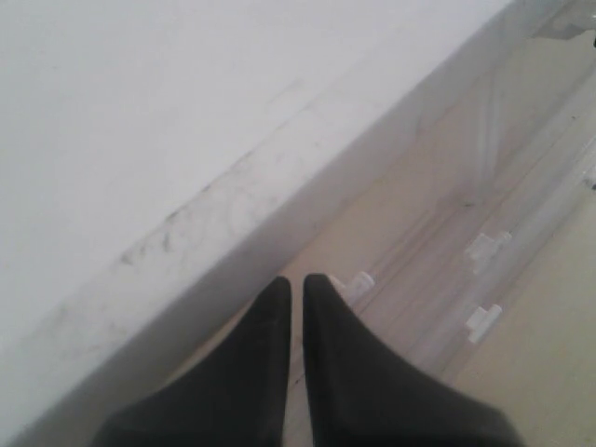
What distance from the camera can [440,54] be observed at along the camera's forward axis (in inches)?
4.63

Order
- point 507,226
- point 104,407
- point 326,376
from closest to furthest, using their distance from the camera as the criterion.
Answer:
point 326,376 → point 104,407 → point 507,226

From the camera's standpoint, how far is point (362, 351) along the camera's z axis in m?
0.077

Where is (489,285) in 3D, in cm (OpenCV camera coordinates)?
(10.9, 4.7, 26.2)

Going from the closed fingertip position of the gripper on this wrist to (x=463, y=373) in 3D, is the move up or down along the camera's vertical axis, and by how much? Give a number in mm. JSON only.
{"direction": "down", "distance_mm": 74}

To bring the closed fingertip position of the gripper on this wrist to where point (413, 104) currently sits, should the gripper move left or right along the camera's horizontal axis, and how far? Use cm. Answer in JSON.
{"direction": "right", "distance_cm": 2.8}

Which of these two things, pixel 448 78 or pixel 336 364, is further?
pixel 448 78

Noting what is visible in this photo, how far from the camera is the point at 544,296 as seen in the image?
0.978ft

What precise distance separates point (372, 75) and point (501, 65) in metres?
0.049

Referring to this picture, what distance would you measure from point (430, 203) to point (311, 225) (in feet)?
0.263

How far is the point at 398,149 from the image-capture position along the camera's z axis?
0.396 ft

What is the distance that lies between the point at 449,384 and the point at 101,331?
0.819 ft

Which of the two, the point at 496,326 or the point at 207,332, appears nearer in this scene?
the point at 207,332

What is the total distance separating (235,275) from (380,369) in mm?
42

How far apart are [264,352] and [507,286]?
265 millimetres

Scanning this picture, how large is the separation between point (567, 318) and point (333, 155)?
0.253m

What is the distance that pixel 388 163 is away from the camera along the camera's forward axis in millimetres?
121

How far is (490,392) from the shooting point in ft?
0.901

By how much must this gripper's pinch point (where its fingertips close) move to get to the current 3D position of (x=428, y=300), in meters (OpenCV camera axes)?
(0.058, 0.013, 0.090)

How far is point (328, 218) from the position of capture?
11.5cm

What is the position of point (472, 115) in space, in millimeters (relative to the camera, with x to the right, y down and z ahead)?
(60, -30, 157)

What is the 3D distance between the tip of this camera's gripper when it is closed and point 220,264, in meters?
0.034

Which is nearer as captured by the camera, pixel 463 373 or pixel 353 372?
pixel 353 372

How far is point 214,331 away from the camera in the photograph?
10.6cm

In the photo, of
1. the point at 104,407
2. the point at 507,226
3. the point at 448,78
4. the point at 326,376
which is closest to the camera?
the point at 326,376

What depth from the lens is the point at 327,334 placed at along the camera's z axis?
8.4cm

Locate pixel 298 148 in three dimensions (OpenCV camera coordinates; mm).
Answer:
(0, -13, 108)
